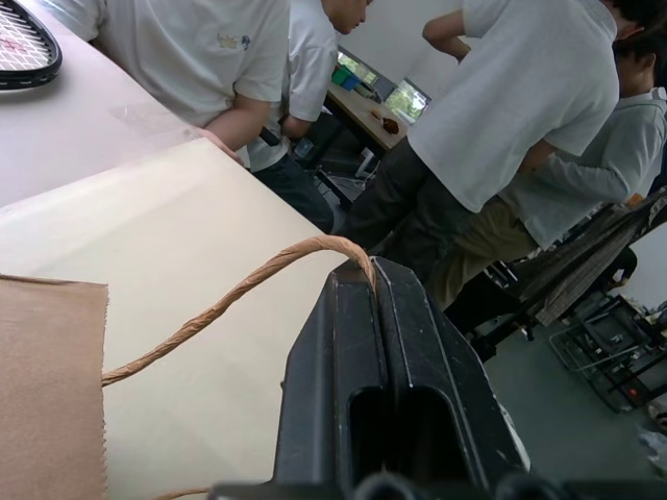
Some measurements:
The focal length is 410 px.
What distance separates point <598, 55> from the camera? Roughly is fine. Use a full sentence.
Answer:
The distance from the camera to point <598, 55> is 93 centimetres.
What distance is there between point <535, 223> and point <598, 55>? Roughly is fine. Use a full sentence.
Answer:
In the real scene, point <535, 223> and point <598, 55> are separated by 57 centimetres, point to point.
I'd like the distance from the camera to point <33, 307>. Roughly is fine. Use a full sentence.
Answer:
Relative to the camera, point <33, 307> sits at a depth of 13 centimetres.
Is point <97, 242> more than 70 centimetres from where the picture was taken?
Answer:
No.
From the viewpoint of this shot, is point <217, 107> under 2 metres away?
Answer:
Yes.
